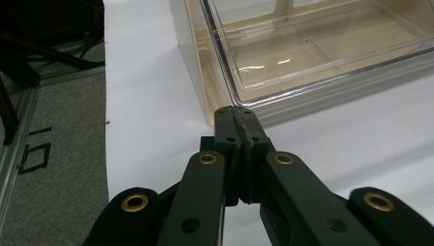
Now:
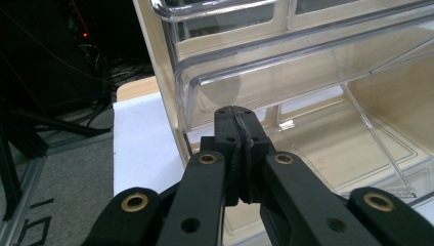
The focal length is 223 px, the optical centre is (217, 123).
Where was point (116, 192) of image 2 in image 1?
[107, 76]
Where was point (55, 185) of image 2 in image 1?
[52, 115]
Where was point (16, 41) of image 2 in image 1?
out of view
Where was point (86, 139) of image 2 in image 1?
[80, 72]
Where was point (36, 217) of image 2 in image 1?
[36, 143]
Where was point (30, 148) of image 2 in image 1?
[21, 77]
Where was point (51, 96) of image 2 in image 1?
[38, 22]
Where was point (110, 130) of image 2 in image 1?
[104, 64]
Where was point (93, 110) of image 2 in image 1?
[85, 42]
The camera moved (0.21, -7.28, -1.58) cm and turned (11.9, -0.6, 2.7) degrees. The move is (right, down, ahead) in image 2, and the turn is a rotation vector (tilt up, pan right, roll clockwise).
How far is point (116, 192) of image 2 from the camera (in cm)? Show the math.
Match in image 1: (107, 76)
Lens distortion: small
With the camera's turn undone = (107, 76) rotated by (-11.9, 0.6, -2.7) degrees = (111, 128)
Disparity in y = 128 - 192 = -64 px
Pixels from centre = 128 - 123 = 5 px
Depth = (focal length · move down - pixels from centre · move ahead) / disparity = (223 · (-7.28) - 5 · (-1.58)) / (-64) = (-1623.44 - (-7.9)) / (-64) = -1615.54 / (-64) = 25.2 cm
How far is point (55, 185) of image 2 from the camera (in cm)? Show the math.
Match in image 1: (52, 115)
Lens distortion: small
With the camera's turn undone = (52, 115) rotated by (-11.9, 0.6, -2.7) degrees = (54, 169)
Disparity in y = 169 - 185 = -16 px
Pixels from centre = 169 - 123 = 46 px
Depth = (focal length · move down - pixels from centre · move ahead) / disparity = (223 · (-7.28) - 46 · (-1.58)) / (-16) = (-1623.44 - (-72.68)) / (-16) = -1550.76 / (-16) = 96.9 cm
